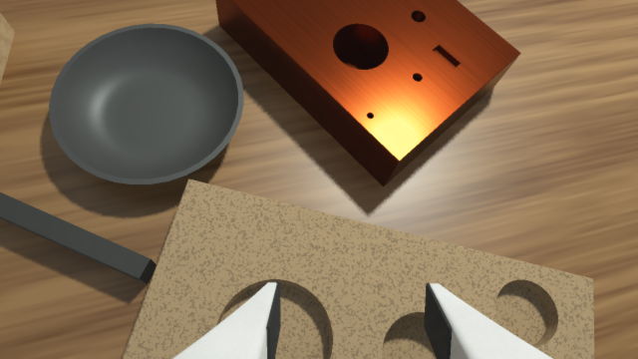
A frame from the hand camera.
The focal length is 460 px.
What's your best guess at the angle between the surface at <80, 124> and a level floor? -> about 41°
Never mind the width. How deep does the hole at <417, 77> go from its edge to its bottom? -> about 5 mm
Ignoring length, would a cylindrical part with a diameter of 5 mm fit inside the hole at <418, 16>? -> yep
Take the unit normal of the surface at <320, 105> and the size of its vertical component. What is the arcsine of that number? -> about 0°
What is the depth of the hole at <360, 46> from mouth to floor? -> about 25 mm
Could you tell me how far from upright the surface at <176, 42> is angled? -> about 40°
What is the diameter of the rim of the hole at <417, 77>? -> about 6 mm
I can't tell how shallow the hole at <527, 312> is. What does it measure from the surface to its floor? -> about 11 mm
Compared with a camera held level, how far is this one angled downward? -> about 67°
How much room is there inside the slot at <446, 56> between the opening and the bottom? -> about 4 mm
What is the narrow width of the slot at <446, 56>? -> about 6 mm
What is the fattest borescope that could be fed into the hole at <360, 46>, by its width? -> about 33 mm
